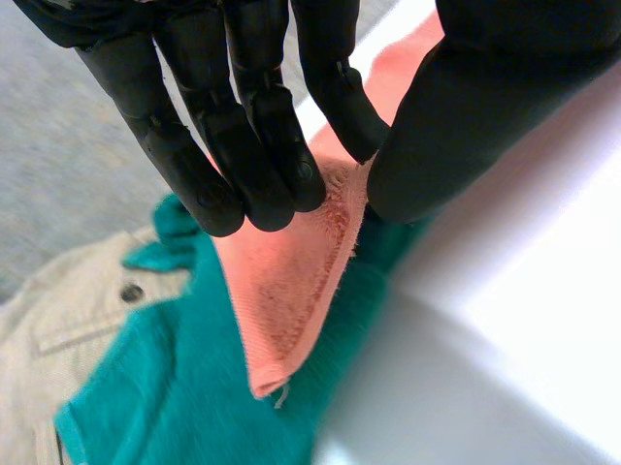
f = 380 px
how far away is the spot at (510, 278) from the spot at (567, 311)
Report lengths in millimetres.
=> 30
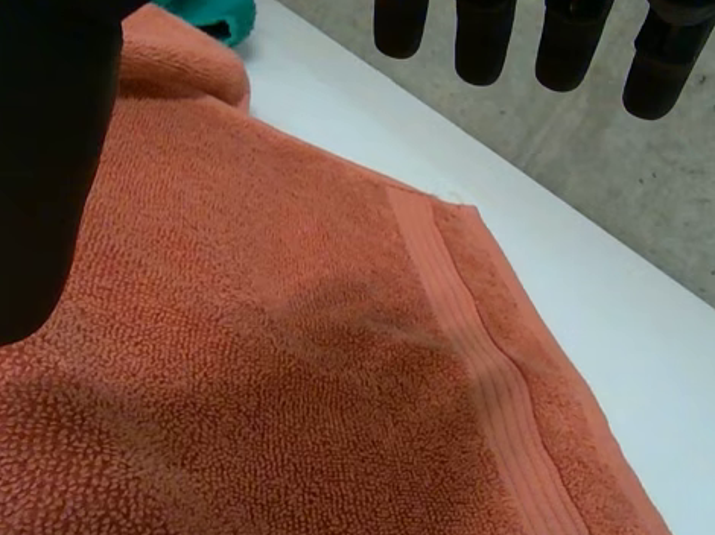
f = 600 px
how far away is the spot at (286, 160) from the spot at (101, 383)
Report lengths in millimetres.
=> 205
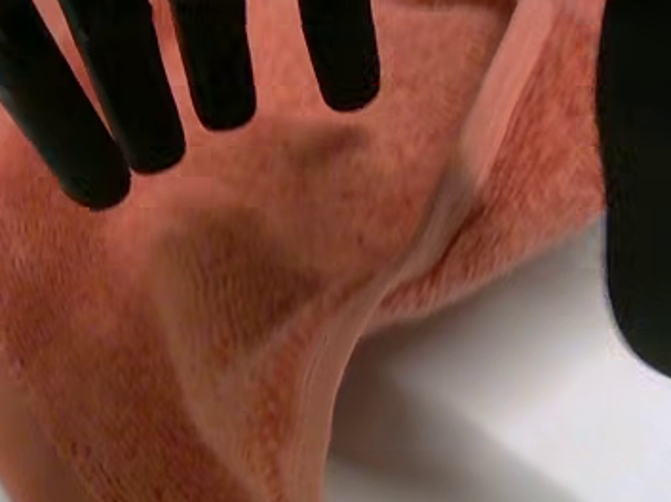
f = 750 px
how far away is the spot at (466, 417) from the spot at (97, 265)
Report lengths in millimetres.
=> 105
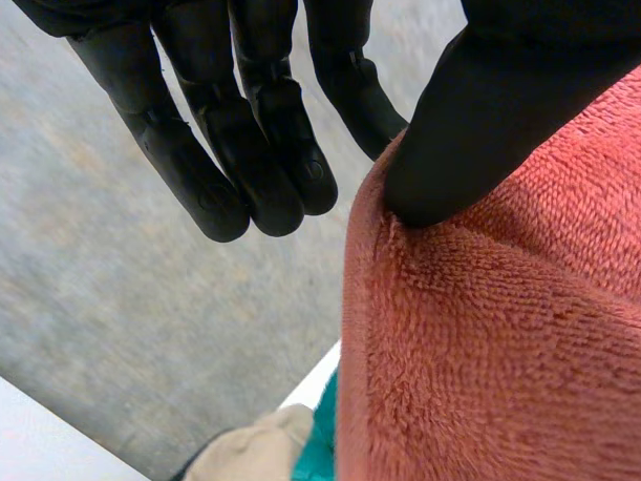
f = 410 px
how far away is the spot at (92, 398) from the spot at (222, 456)
Report lengths in millimetres.
=> 259
